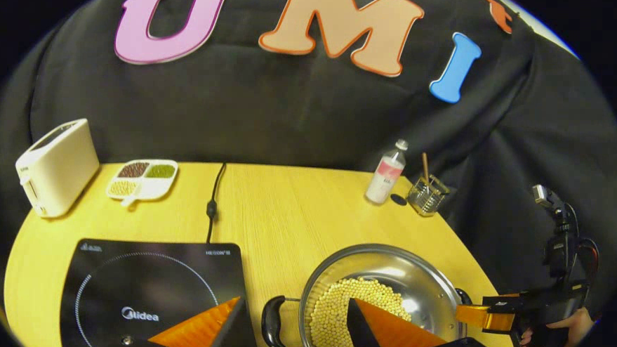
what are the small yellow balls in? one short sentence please the small yellow balls are in a metal pan.
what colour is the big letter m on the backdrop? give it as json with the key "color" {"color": "orange"}
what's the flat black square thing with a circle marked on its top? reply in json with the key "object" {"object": "induction cooktop"}
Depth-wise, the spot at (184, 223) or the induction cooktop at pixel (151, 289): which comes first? the induction cooktop at pixel (151, 289)
